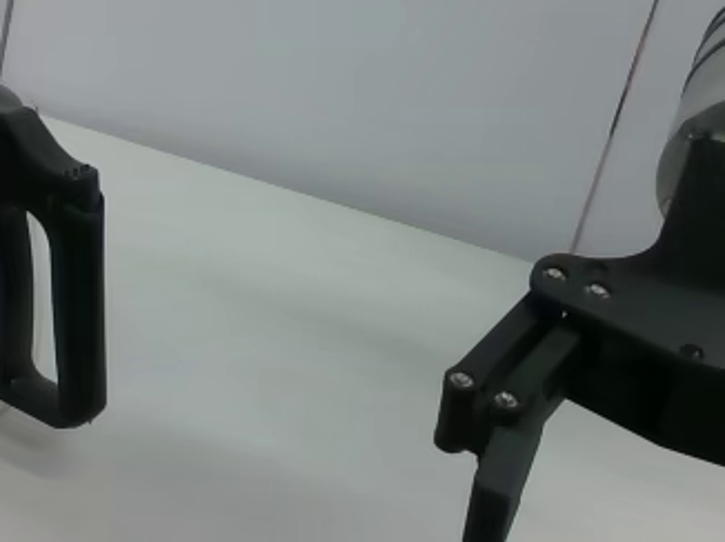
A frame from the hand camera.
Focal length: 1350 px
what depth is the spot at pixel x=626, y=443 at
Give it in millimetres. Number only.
627
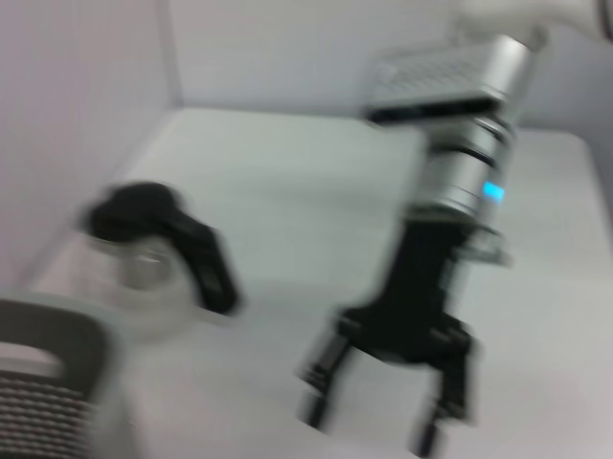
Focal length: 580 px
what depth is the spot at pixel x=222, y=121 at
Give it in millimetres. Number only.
842
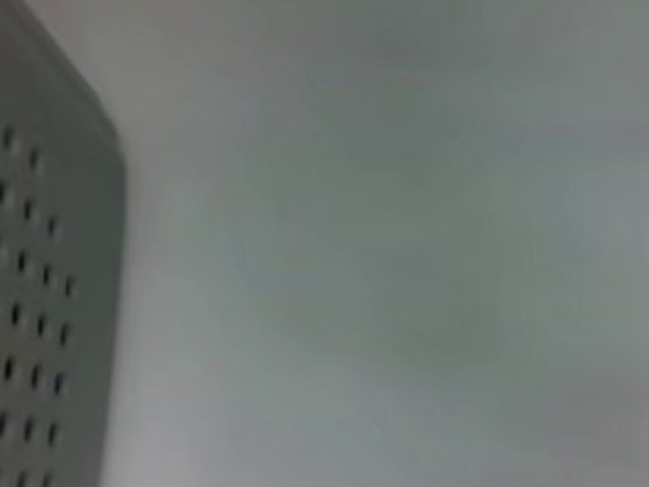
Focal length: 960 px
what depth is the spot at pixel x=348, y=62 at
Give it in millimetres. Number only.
249
